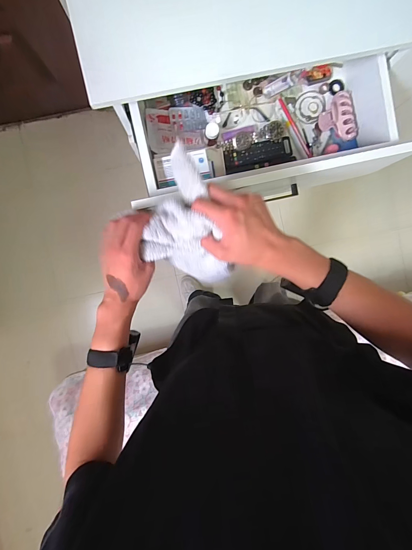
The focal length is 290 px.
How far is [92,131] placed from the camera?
157.7cm

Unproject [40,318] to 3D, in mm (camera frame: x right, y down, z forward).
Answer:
(-888, 234, 1526)

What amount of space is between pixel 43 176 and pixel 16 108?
317mm

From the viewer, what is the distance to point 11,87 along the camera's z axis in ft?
3.98

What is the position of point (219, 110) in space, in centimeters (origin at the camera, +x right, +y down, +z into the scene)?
(3.0, -37.6, 65.1)

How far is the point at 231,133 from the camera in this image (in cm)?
63.9

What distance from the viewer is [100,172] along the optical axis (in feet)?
5.45

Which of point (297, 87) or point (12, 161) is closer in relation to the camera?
point (297, 87)

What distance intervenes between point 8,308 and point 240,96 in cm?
148.8

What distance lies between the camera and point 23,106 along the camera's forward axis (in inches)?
52.33

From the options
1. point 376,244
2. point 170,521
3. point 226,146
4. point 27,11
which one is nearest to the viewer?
point 170,521

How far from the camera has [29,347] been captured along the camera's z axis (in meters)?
1.53

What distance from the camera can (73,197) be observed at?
5.313 feet

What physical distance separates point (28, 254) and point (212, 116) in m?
1.33

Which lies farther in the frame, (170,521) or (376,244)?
(376,244)

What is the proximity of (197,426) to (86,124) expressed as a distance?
1.71m

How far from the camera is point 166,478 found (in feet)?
0.91

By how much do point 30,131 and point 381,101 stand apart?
1567mm

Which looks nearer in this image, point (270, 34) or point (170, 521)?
point (170, 521)

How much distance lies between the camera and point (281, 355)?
0.37 m

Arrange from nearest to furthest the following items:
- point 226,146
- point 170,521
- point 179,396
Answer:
point 170,521 → point 179,396 → point 226,146

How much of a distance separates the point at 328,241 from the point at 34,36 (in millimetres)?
1684

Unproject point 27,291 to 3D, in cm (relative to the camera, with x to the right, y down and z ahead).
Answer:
(-93.6, 8.8, 149.3)
